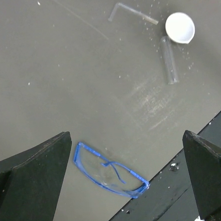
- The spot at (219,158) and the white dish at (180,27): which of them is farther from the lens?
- The white dish at (180,27)
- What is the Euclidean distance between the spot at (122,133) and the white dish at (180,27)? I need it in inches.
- 9.9 inches
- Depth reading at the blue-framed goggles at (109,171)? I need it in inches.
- 14.3 inches
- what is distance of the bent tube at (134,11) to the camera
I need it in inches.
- 16.0 inches
